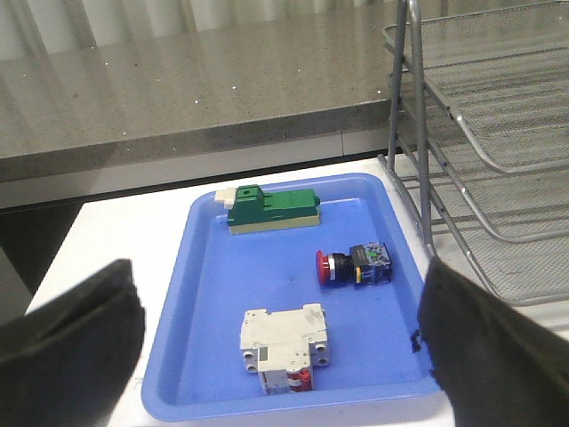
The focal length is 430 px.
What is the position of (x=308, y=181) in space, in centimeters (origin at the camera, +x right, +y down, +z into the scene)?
(3.1, -1.7, 59.7)

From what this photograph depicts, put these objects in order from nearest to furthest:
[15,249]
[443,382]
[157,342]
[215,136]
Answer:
[443,382] → [157,342] → [215,136] → [15,249]

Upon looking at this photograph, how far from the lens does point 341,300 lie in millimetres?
452

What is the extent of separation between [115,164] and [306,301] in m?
0.382

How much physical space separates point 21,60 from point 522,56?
3.885 ft

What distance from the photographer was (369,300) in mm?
447

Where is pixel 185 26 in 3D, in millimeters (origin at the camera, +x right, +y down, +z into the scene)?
(-265, -444, 1164)

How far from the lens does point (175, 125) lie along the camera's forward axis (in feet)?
2.167

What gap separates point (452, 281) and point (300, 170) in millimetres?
598

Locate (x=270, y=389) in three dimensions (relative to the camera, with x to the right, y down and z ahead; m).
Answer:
(-0.012, 0.164, 0.368)

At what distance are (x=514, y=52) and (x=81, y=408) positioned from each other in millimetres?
604

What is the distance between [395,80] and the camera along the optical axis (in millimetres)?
520

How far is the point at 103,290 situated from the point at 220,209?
1.698ft

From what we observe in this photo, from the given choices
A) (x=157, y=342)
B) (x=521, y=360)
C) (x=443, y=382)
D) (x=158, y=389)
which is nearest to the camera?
(x=521, y=360)

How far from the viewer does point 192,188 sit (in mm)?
682

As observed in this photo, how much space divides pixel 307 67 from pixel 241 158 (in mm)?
245

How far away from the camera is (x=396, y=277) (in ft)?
1.478

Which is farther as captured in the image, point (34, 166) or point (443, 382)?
point (34, 166)

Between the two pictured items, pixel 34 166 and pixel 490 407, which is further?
pixel 34 166

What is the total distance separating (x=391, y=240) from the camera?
0.481 m

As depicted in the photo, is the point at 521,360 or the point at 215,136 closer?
the point at 521,360

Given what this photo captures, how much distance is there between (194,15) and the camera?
1145 millimetres

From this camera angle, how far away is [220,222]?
0.592m
